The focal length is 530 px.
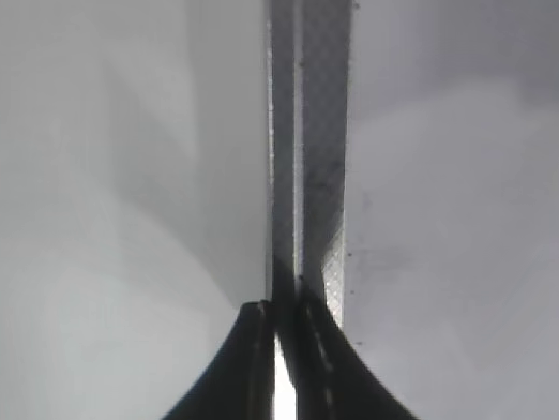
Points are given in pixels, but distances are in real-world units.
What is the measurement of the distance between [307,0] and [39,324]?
0.09 metres

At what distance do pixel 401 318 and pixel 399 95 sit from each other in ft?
0.17

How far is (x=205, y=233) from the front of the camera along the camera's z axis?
11.5 centimetres

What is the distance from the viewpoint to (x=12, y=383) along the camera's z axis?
126 millimetres

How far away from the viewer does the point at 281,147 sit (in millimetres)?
108

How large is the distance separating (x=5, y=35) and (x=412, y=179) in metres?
0.09

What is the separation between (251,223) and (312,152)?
0.82 inches

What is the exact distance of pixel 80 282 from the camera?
0.12m

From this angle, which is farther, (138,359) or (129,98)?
(138,359)

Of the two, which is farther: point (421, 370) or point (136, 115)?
point (421, 370)

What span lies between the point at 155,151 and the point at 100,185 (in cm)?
1.4

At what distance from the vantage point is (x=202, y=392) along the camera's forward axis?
0.08m

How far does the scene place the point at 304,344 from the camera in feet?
0.32

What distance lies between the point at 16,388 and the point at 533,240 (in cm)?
12.5

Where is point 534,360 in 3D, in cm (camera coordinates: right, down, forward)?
(6.2, 3.6, 13.0)

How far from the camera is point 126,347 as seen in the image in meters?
0.12

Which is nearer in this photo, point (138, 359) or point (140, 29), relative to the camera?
point (140, 29)

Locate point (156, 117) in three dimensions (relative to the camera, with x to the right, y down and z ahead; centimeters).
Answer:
(-2.5, -1.9, 10.6)

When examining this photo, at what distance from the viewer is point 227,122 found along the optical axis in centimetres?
10.7

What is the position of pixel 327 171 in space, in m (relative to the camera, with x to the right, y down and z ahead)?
(0.010, -0.008, 0.109)

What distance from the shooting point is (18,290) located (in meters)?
0.12
